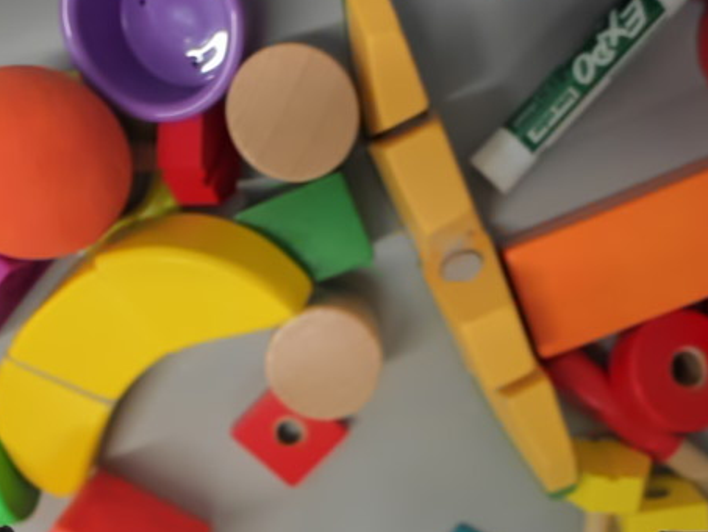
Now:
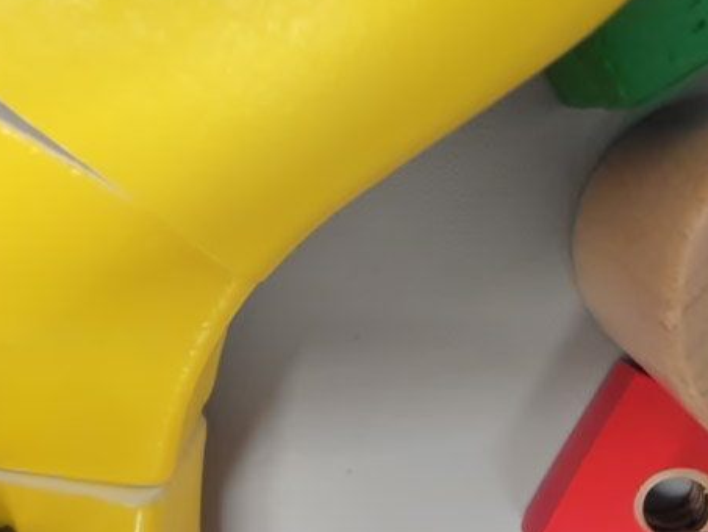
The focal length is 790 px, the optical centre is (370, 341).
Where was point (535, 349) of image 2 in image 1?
[254, 359]
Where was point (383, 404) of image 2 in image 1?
[189, 362]
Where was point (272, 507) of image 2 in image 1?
[131, 391]
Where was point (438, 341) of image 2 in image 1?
[218, 344]
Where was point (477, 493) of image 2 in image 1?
[217, 410]
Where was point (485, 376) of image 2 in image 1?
[232, 363]
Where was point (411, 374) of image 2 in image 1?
[204, 354]
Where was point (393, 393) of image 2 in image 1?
[194, 359]
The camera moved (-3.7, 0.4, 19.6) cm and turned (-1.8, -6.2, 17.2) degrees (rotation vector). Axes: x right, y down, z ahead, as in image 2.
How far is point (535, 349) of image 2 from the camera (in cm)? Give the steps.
Match in image 1: (254, 359)
Lens distortion: small
Corrected for the turn = (254, 359) rotated by (1.8, 6.2, -17.2) degrees = (346, 355)
Shift in x = 346 - 535 = -189 px
Pixels from centre = 346 - 370 = -24 px
Depth = (focal length × move right - pixels from centre × move ahead) / shift = (790 × (-3.7) - (-24) × 19.6) / (-189) = (-2923 - (-470.4)) / (-189) = -2452.6 / (-189) = 13.0 cm
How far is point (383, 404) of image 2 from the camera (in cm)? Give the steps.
Match in image 1: (189, 362)
Lens distortion: small
Corrected for the turn = (189, 362) rotated by (1.8, 6.2, -17.2) degrees = (286, 376)
Shift in x = 286 - 383 = -97 px
Pixels from centre = 286 - 370 = -84 px
Depth = (focal length × move right - pixels from centre × move ahead) / shift = (790 × (-3.7) - (-84) × 19.6) / (-97) = (-2923 - (-1646.4)) / (-97) = -1276.6 / (-97) = 13.2 cm
